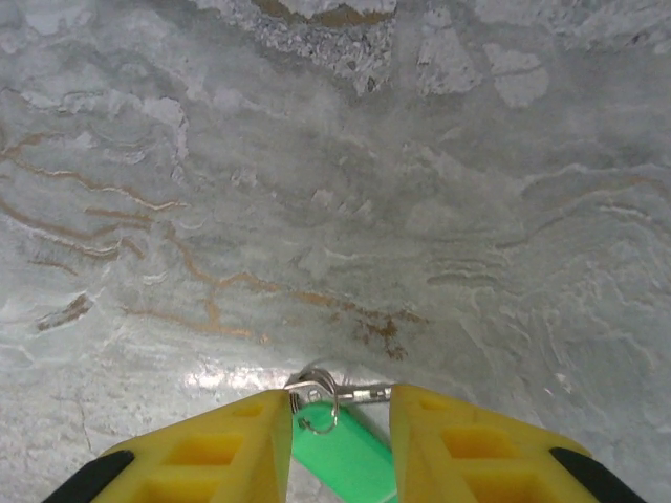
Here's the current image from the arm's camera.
- Quick one: the spot at x=559, y=144 or the spot at x=322, y=419, which is farther out from the camera?
- The spot at x=322, y=419.
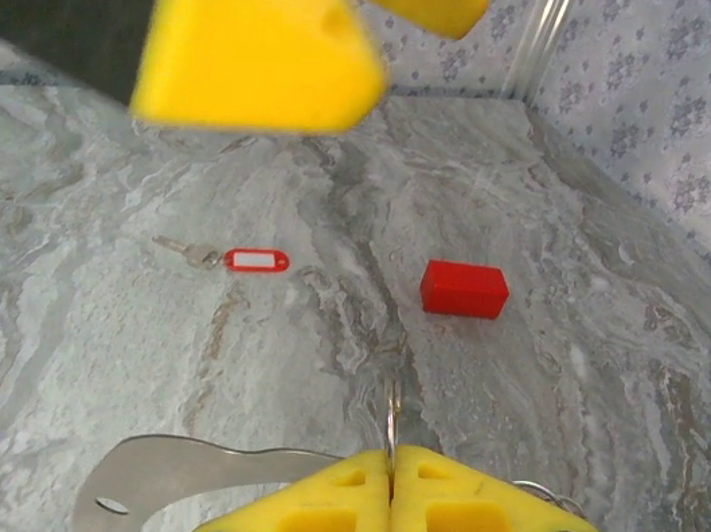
- Quick one: the spot at x=237, y=425 or the spot at x=437, y=125, which is farther out from the camera?
- The spot at x=437, y=125.
